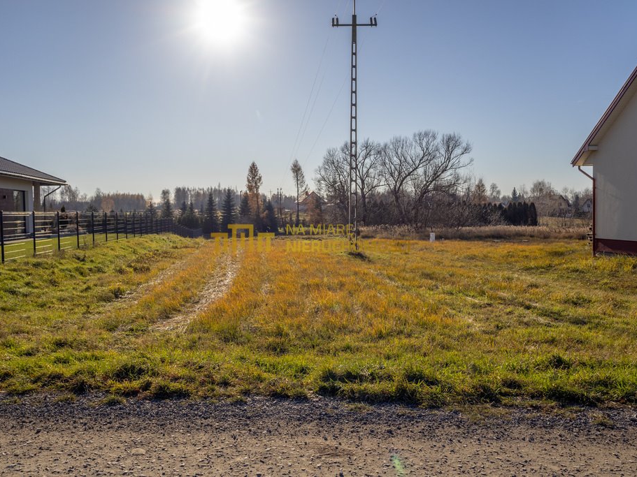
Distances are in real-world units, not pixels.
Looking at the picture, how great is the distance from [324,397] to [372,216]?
2220 inches

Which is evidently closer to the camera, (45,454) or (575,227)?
(45,454)

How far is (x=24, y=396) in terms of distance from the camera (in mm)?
4505

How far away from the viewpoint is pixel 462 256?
21.8m

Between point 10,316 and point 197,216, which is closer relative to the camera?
point 10,316

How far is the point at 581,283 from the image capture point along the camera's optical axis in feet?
44.9

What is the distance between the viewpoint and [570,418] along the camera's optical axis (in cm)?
413

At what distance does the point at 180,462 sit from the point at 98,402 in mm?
1678

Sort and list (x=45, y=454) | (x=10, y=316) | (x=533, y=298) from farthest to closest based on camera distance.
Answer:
(x=533, y=298)
(x=10, y=316)
(x=45, y=454)

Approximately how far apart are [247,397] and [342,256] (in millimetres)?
16061

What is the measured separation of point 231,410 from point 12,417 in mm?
2157

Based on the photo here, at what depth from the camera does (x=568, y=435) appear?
3.80 meters

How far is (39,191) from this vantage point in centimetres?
2631

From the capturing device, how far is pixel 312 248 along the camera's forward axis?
85.2 ft

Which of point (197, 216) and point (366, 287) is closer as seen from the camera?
point (366, 287)

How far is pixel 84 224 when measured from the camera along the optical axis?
23789mm

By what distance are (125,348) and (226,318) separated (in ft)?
6.52

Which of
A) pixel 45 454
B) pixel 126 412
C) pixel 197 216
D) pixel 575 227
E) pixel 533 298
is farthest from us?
pixel 197 216

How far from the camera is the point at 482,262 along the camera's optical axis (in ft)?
64.2

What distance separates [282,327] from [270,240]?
2940 centimetres

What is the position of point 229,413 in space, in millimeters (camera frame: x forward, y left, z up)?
(4151, 910, -1795)

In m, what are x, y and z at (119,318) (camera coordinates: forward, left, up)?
(8.22, 4.06, -1.64)

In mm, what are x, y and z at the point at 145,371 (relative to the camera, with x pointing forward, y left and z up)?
(5140, 2207, -1689)
